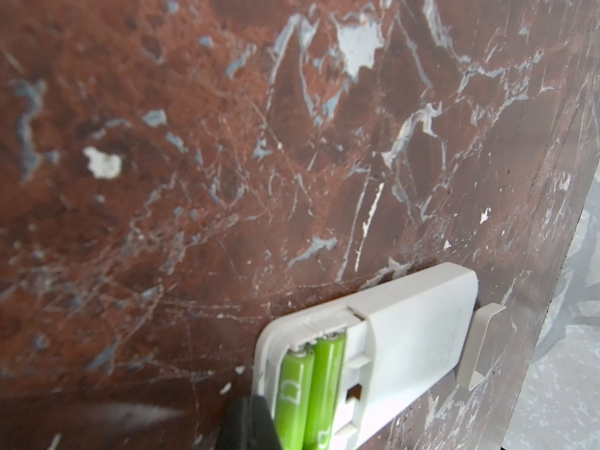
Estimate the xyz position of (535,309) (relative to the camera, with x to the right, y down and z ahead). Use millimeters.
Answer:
(283, 98, 447)

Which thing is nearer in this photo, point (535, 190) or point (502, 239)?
point (502, 239)

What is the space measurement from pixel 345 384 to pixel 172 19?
0.354 feet

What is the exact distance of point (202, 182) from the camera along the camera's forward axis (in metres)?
0.069

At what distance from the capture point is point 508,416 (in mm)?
506

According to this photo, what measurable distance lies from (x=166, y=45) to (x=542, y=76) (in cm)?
25.3

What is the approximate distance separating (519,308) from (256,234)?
1.233 ft

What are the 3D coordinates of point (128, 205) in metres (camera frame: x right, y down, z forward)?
(-0.034, -0.004, 0.058)

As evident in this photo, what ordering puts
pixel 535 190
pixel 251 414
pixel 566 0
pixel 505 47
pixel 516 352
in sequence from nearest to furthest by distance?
pixel 251 414, pixel 505 47, pixel 566 0, pixel 535 190, pixel 516 352

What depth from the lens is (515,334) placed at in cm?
38.9

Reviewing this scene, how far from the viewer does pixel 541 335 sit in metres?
0.570

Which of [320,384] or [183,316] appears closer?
[183,316]

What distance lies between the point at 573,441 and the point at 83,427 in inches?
27.38

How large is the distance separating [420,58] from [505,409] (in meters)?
0.506

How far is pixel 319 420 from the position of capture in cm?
10.3

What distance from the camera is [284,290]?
0.319 feet

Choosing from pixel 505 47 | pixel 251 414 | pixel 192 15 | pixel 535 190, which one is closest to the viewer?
pixel 192 15

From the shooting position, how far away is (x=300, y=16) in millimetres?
80

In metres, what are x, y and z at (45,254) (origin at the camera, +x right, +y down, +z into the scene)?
(-0.044, 0.005, 0.049)

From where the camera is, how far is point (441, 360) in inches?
6.72

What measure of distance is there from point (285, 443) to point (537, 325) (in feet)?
1.714

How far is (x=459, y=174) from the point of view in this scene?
174mm

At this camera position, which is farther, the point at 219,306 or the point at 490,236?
the point at 490,236
